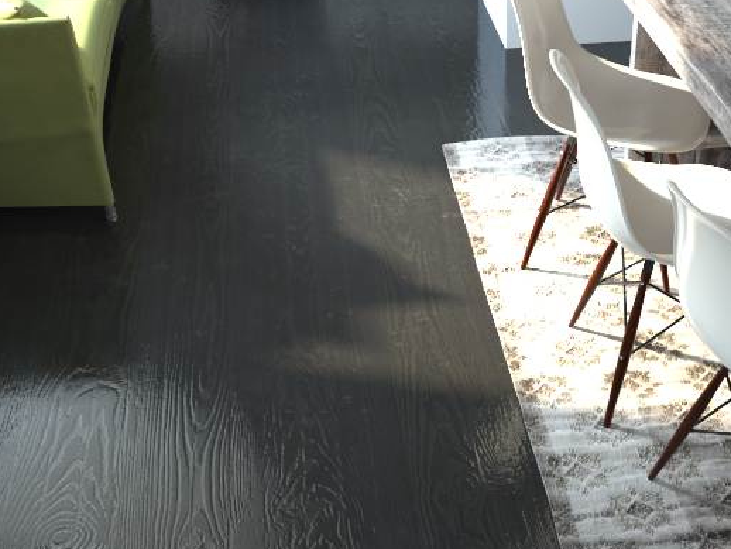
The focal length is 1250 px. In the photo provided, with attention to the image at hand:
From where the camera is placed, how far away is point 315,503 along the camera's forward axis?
8.63ft

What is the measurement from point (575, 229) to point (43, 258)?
1.47 m

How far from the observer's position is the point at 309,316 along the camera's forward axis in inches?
126

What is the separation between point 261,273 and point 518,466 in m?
1.01

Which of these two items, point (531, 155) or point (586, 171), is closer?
point (586, 171)

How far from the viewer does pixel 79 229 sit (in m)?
3.62

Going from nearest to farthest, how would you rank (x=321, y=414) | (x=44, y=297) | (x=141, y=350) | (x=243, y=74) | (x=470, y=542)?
1. (x=470, y=542)
2. (x=321, y=414)
3. (x=141, y=350)
4. (x=44, y=297)
5. (x=243, y=74)

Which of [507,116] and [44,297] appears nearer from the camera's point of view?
[44,297]

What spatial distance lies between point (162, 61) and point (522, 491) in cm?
257

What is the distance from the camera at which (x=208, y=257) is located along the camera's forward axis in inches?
136

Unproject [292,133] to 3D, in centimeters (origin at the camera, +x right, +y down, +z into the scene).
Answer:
(-23, -46, 407)

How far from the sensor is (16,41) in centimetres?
335

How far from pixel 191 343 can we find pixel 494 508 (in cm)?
93

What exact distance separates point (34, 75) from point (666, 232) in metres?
1.75

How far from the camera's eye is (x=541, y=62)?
3.24m

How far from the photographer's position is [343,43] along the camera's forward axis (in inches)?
185

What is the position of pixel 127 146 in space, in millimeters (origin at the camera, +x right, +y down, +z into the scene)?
(-753, -410, 4043)

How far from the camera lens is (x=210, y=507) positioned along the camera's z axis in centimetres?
264

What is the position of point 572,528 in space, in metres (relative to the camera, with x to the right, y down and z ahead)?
(0.42, 0.51, 2.52)

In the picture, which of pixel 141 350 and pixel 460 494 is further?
pixel 141 350

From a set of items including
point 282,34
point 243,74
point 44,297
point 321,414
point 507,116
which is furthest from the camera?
point 282,34

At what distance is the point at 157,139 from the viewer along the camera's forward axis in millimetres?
4079

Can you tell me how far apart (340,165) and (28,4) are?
1018mm
